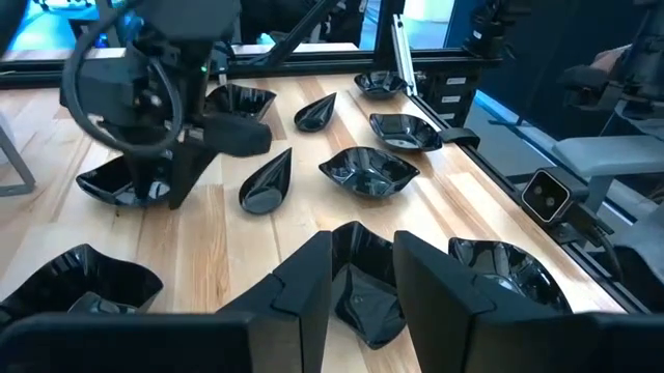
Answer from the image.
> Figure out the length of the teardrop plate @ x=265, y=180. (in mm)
65
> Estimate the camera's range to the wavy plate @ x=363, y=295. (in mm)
271
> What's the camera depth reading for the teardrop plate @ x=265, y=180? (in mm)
356
